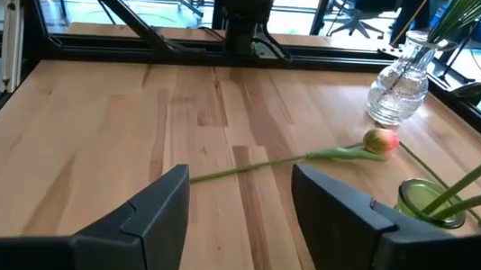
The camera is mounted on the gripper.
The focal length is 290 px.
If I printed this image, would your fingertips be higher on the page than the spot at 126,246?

Yes.

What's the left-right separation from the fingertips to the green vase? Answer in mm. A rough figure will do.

right by 116

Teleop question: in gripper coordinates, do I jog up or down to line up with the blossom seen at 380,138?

down

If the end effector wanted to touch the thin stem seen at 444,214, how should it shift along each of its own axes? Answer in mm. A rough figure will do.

right by 120, down by 50, forward by 43

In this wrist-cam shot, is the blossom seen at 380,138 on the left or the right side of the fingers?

right

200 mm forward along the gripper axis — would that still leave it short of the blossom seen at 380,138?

Yes.

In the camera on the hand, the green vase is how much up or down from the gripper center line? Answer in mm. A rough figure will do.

down by 46

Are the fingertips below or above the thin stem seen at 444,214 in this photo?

Above.

